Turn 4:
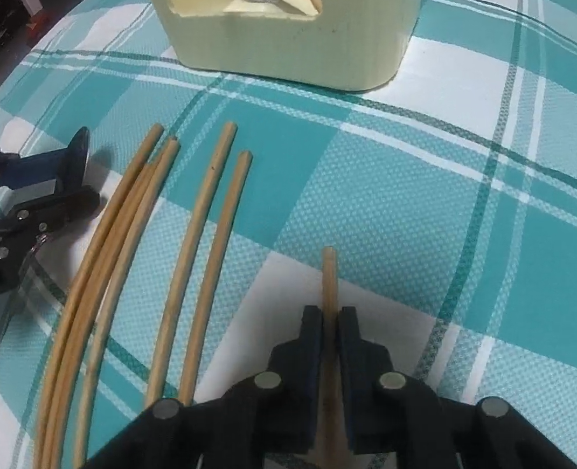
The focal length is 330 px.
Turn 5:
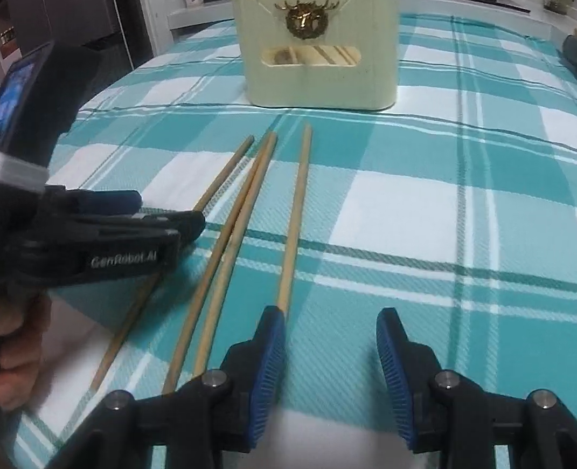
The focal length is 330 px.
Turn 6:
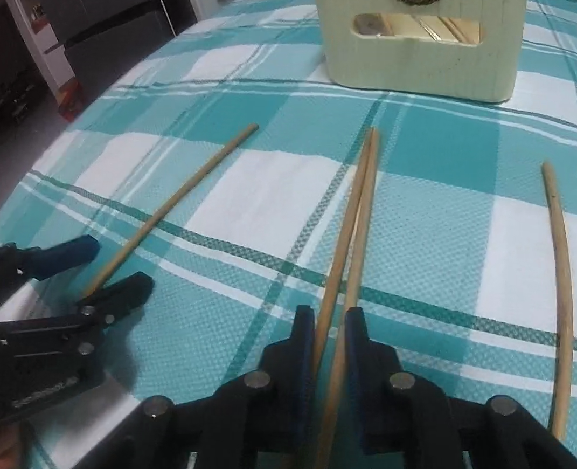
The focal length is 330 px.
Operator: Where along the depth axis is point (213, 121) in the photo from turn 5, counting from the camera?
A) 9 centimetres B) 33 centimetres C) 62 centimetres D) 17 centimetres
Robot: B
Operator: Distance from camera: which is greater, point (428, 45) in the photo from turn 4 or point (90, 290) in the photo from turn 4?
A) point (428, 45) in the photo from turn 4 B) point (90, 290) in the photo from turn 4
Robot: A
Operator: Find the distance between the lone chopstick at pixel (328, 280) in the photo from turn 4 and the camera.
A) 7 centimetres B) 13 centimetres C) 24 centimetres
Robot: B
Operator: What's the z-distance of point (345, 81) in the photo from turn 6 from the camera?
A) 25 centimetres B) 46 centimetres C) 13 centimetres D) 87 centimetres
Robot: A
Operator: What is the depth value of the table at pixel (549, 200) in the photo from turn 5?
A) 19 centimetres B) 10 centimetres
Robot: A
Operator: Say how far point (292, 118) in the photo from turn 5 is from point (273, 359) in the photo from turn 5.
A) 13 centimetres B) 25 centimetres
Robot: B
